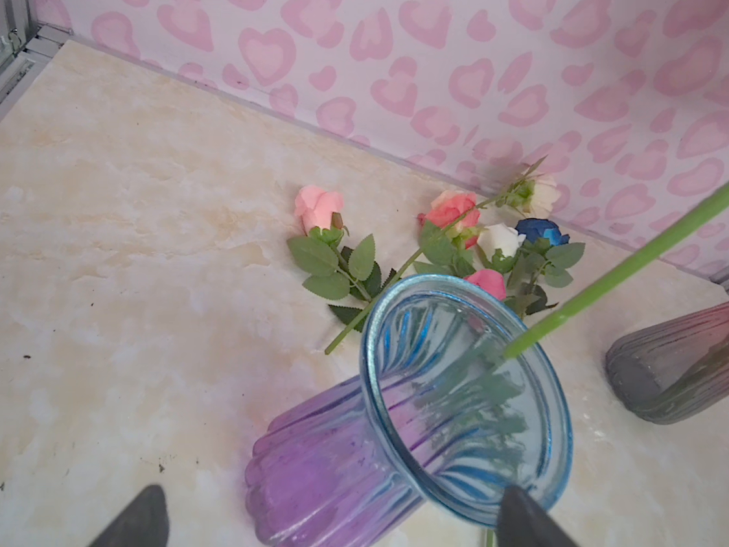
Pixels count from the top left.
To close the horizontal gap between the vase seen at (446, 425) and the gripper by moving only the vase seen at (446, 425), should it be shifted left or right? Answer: Left
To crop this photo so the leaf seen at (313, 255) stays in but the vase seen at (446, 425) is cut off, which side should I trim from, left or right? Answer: Right
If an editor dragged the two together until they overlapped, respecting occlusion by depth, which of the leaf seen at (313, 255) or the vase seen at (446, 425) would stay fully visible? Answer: The vase
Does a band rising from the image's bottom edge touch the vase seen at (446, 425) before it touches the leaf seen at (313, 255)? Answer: Yes
